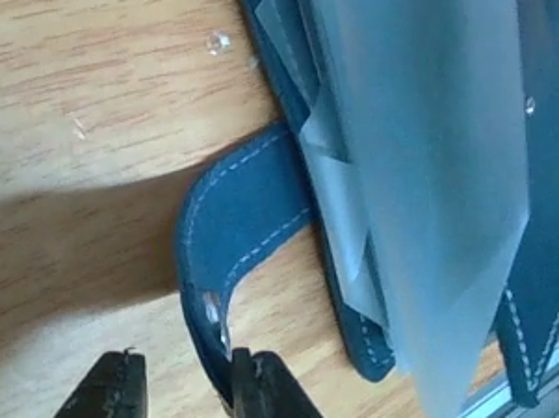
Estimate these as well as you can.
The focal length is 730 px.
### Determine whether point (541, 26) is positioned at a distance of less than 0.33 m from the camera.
Yes.

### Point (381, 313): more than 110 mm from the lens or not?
Yes.

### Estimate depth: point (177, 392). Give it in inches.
5.1 in.

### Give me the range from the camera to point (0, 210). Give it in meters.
0.102 m.

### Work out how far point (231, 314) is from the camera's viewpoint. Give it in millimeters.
136 mm.

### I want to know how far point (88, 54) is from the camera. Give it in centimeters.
10.7 cm.

